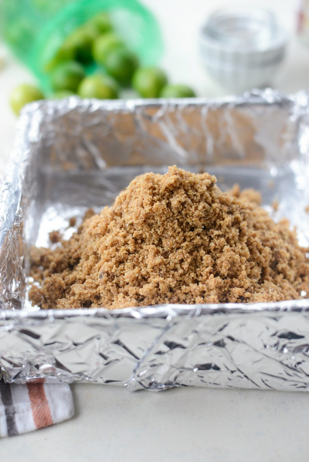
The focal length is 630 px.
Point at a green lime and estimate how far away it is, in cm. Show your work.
Position in the image: (98, 87)
Edges: (78, 86), (117, 88)
Size in the image = √((117 − 78)² + (88 − 86)²) = 39 px
True size ≈ 3.0 cm
Depth = focal length × true size / size in the image = 630 × 3.0 / 39 = 48.5 cm
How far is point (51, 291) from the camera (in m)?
0.362
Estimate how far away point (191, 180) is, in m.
0.348
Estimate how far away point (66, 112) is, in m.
0.442
